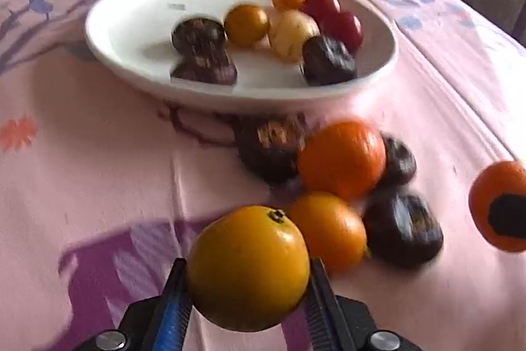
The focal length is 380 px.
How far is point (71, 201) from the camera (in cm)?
19.1
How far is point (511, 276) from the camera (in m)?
0.177
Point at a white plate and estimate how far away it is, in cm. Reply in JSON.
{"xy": [129, 25], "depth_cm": 30.6}
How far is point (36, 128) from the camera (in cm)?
22.4
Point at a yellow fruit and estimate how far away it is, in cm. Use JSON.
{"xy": [249, 261], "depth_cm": 9.8}
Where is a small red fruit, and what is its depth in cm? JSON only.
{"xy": [342, 25], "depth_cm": 28.4}
